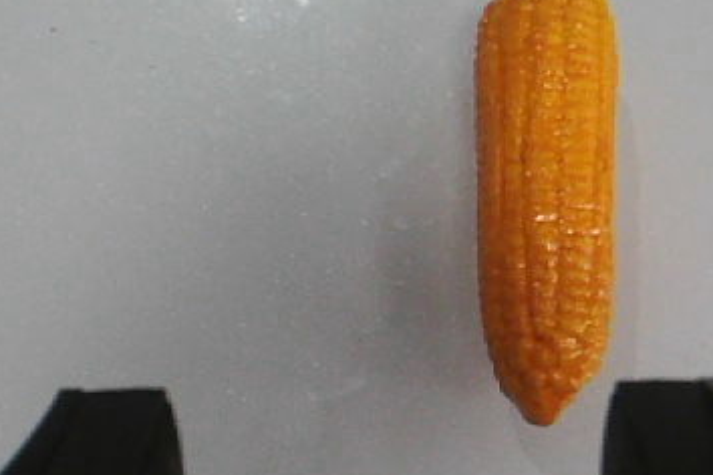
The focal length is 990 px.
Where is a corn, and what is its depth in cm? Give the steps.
Position in the image: (546, 35)
Opposite edges: (478, 199), (613, 199)
Span in pixels = 613 - 478 = 135 px
Real span ≈ 3.9 cm
Depth = focal length * real span / span in pixels = 990 * 3.9 / 135 = 28.6 cm
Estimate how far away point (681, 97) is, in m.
0.333
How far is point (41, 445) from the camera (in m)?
0.100
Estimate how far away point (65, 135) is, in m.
0.347
